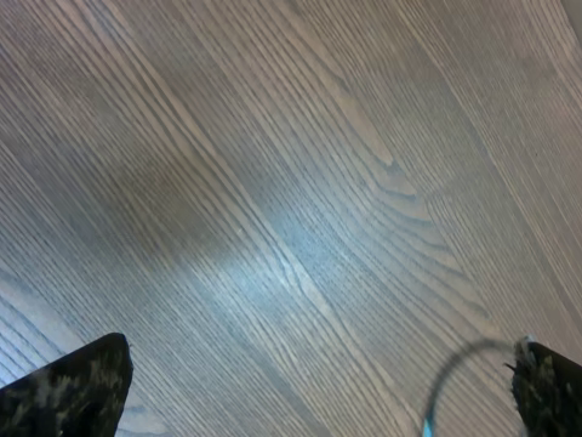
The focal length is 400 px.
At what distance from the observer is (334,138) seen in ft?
1.091

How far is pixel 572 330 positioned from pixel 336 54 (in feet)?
1.273

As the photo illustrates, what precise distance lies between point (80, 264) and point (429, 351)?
30.6cm

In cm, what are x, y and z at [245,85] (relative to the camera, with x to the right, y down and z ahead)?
(-3.5, -10.4, 31.4)

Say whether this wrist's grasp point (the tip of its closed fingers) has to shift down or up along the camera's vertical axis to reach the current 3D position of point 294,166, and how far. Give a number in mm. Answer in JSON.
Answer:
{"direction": "up", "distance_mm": 76}

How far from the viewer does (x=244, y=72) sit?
313mm

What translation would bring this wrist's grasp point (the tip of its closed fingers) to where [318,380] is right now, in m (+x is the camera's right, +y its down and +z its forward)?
(0.016, 0.107, 0.246)

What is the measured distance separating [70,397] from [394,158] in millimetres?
313

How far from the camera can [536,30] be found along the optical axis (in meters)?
0.375

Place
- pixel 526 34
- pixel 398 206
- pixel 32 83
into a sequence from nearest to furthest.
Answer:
pixel 32 83 → pixel 398 206 → pixel 526 34

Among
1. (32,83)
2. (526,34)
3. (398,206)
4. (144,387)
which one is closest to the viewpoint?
(32,83)

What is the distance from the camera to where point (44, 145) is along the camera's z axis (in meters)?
0.287

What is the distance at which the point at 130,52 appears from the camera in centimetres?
29.5

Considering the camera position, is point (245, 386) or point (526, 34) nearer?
point (245, 386)

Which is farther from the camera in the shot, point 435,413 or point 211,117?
point 435,413

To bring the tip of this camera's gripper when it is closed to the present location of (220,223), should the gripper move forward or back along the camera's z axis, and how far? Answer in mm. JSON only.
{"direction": "forward", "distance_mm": 221}

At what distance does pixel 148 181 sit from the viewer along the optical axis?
11.91 inches

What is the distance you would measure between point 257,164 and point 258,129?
0.028 meters

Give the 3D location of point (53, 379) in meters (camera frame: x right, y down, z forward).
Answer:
(-0.042, 0.029, 0.074)

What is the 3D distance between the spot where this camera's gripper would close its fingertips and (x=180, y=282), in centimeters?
23.6

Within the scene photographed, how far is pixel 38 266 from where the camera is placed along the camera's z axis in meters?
0.290

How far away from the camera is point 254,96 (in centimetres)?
31.6

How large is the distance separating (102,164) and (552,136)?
421mm

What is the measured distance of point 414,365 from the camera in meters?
0.362

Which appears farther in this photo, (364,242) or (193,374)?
(364,242)

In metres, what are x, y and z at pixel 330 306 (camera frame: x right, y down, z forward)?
(0.035, 0.076, 0.340)

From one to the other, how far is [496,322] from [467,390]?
74 millimetres
